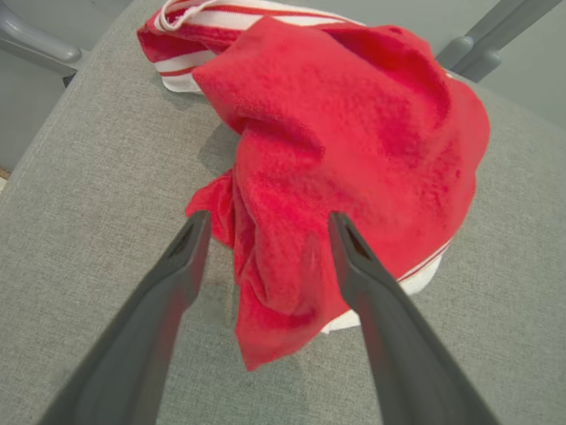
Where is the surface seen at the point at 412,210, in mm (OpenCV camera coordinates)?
(63, -1, 146)

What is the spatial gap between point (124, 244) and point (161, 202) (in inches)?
1.37

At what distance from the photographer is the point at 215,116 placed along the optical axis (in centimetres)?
21.4

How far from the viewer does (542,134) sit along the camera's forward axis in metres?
0.321

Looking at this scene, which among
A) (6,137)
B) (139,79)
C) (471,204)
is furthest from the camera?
(6,137)

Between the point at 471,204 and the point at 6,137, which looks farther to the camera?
the point at 6,137

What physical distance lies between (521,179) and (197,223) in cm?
31.0

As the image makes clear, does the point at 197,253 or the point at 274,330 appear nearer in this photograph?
the point at 197,253

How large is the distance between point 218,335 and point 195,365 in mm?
21

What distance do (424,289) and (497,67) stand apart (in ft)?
1.900

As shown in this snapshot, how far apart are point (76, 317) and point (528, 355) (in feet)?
1.032

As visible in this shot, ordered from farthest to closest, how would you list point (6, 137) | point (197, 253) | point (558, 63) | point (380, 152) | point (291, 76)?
1. point (558, 63)
2. point (6, 137)
3. point (380, 152)
4. point (291, 76)
5. point (197, 253)

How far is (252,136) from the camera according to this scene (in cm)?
12.3

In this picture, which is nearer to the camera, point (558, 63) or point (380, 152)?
point (380, 152)

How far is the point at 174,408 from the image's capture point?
161 mm

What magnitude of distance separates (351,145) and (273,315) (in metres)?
0.082

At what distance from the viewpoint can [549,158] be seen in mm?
306

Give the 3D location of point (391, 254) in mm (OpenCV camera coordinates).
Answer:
(52, 20, 144)

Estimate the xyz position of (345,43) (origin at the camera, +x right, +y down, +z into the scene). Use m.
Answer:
(0.029, -0.079, 0.135)

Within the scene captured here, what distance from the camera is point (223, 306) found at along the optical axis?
0.590 feet

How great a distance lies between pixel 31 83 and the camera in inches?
19.70

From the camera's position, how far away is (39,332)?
15.4 cm

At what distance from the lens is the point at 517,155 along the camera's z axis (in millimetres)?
290
